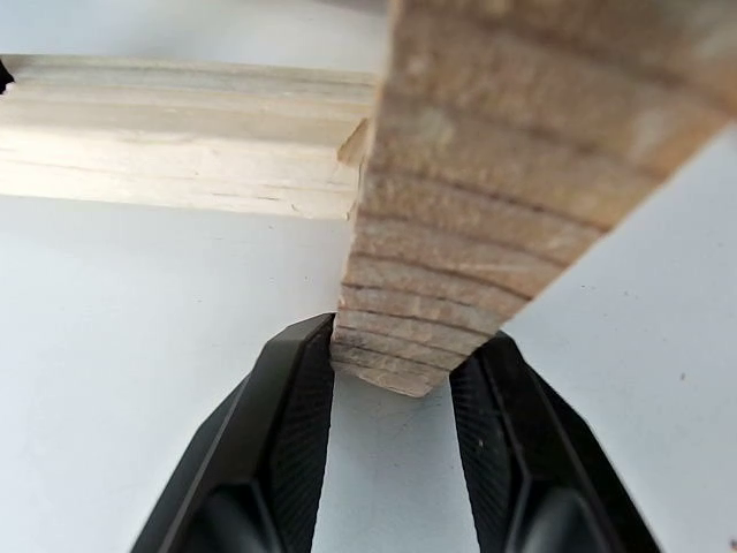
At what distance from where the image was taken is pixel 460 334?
2.56 inches

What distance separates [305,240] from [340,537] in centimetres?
8.0

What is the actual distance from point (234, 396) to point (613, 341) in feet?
0.35

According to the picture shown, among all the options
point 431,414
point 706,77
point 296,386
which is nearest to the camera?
point 706,77

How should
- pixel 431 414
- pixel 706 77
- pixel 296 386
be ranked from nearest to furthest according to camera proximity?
pixel 706 77, pixel 296 386, pixel 431 414

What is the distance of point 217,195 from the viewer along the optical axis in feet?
0.35

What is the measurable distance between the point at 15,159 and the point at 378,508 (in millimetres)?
136

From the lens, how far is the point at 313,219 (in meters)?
0.11

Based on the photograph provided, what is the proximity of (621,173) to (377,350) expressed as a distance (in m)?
0.05

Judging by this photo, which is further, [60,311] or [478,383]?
[60,311]

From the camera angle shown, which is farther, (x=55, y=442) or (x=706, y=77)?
(x=55, y=442)

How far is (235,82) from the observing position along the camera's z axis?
97 millimetres

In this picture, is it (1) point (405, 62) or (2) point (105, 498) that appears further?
(2) point (105, 498)

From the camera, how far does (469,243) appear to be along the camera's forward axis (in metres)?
0.05

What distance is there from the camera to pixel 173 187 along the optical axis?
10.3 centimetres

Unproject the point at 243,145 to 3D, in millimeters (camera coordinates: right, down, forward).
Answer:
(-35, -39, 89)

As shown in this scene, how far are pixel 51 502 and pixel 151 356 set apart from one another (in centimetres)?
3.6

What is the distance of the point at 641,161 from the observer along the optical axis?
37 mm

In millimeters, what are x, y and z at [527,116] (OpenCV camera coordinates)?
(15, -19, 36)

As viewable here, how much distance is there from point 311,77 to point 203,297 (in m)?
0.07

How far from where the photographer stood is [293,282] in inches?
4.13

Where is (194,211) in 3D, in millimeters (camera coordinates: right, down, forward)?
(-60, -28, 113)

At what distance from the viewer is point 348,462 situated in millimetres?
82
